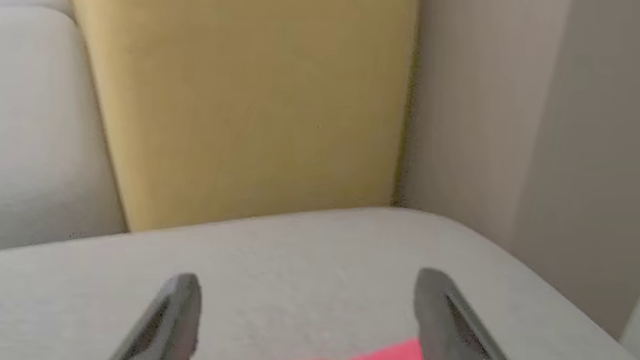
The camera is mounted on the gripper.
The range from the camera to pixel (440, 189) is 59.1 centimetres.
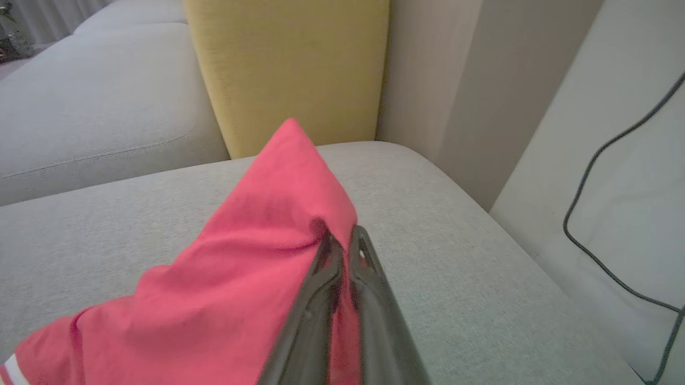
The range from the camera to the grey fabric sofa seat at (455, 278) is 23.5 centimetres.
